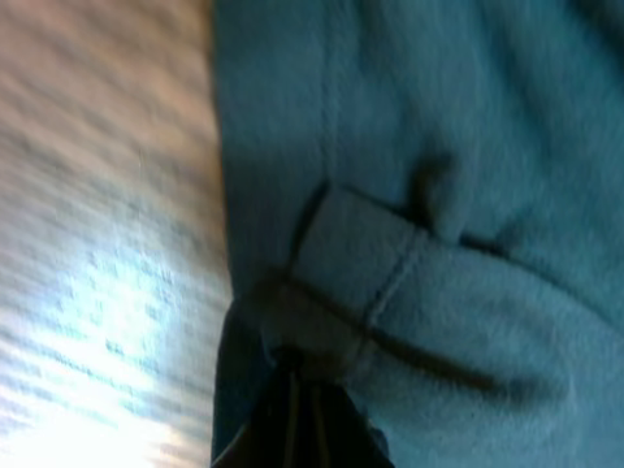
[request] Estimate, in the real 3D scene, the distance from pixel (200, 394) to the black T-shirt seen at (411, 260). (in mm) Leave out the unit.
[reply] 65
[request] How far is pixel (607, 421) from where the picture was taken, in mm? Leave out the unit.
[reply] 129
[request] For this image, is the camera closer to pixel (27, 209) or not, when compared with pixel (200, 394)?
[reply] yes
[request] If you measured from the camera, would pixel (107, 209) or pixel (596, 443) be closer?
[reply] pixel (107, 209)
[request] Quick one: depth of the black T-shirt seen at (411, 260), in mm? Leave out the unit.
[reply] 99
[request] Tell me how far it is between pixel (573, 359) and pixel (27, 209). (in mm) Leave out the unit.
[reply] 140
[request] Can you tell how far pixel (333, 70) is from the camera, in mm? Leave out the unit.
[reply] 82
